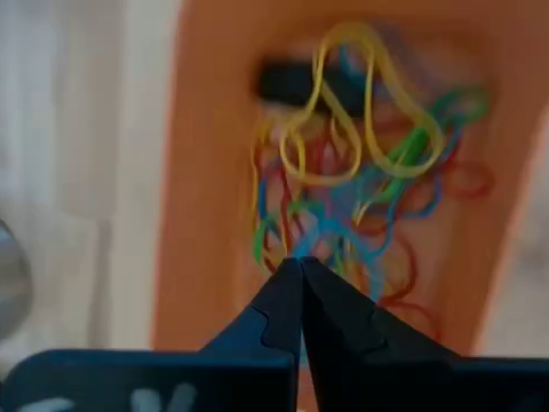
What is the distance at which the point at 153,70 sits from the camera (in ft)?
0.736

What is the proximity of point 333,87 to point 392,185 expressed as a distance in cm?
6.0

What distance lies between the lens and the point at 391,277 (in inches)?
8.14

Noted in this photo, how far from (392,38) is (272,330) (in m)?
0.173

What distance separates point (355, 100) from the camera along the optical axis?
19.3cm

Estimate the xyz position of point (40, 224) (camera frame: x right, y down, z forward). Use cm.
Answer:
(-17.3, 1.4, 26.2)

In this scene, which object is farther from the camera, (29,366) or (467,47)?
(467,47)

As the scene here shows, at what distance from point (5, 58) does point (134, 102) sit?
0.348 feet

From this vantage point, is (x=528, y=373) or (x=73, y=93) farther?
(x=73, y=93)

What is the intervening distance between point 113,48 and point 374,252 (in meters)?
0.201

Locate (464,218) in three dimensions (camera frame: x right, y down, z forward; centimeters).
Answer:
(9.7, 0.6, 19.4)

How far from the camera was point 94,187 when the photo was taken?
24.7 cm

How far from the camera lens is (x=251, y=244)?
0.224 meters

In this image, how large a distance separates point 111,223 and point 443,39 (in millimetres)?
224

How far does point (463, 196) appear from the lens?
192 millimetres

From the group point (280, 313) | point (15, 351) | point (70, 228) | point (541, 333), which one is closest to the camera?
point (280, 313)

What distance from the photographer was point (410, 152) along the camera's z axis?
18.9cm

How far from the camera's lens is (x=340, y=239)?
20.8 cm

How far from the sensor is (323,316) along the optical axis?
7.7 cm

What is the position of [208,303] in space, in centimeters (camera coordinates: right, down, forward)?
(-4.0, 5.9, 22.2)

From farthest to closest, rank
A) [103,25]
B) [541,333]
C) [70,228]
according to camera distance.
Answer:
[70,228] → [103,25] → [541,333]

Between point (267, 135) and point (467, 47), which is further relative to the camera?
point (267, 135)

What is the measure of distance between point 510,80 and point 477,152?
0.037 metres
